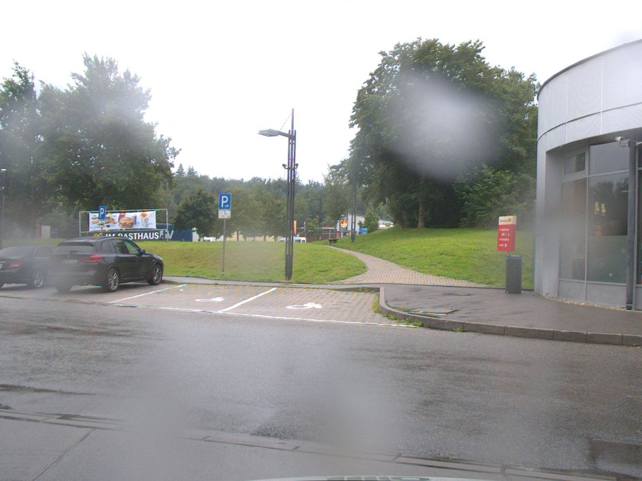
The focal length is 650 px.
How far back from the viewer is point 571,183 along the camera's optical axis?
16.7m

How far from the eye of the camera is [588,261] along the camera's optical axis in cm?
1509

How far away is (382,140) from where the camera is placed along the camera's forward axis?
46885mm

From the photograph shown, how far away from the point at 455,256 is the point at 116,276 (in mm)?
14560

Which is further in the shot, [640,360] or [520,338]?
[520,338]

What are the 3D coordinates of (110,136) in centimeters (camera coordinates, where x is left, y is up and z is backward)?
(1613, 762, -5035)

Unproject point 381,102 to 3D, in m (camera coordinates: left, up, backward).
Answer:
(-3.87, 8.39, -41.12)

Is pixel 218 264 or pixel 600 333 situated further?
pixel 218 264

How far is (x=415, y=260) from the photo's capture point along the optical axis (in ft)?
91.9

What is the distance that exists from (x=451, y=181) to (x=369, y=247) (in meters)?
14.2

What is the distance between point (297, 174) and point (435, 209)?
27.5 m

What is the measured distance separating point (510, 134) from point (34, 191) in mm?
38973

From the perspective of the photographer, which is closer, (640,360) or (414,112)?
(640,360)

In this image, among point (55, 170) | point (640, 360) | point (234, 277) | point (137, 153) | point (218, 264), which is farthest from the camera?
point (55, 170)

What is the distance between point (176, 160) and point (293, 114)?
34095 millimetres

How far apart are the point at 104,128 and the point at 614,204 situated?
42.0m

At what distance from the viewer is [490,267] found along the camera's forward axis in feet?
89.2

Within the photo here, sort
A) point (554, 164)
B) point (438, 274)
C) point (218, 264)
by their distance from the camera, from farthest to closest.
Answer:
point (218, 264) → point (438, 274) → point (554, 164)

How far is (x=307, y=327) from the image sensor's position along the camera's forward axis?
1174 centimetres

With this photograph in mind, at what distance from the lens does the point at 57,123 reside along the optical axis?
51208 mm

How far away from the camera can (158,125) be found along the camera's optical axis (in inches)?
2495

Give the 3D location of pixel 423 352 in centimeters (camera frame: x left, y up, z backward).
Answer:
(-142, -147, -887)

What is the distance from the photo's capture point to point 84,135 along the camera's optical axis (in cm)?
6045
